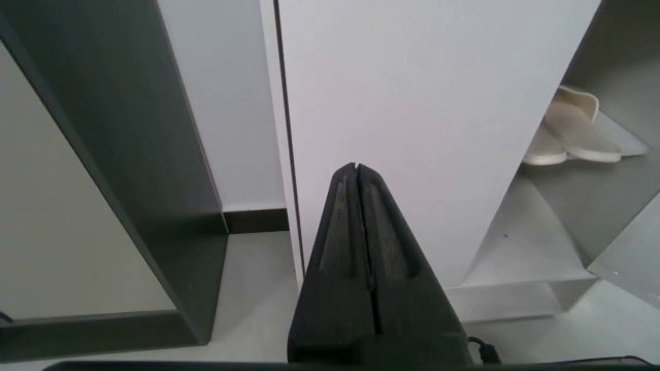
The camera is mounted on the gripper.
Operator: What distance separates point <500, 115> from the camera?
Options: 29.6 centimetres | 15.9 centimetres | 55.1 centimetres | 102.6 centimetres
Robot: 29.6 centimetres
Operator: closest to cam between point <635, 33> and point <600, 347>?
Options: point <635, 33> | point <600, 347>
Robot: point <635, 33>
Operator: I'd like to know the distance between point <500, 115> and point <416, 30>.
Options: 11.6 centimetres | 3.2 centimetres | 6.1 centimetres | 1.7 centimetres
Robot: 11.6 centimetres
Operator: Camera-to-point <364, 115> range?
Options: 28.4 centimetres | 16.2 centimetres
Robot: 28.4 centimetres
Operator: Let me know the depth of point <416, 30>.
Options: 14.9 centimetres | 24.0 centimetres
Robot: 24.0 centimetres
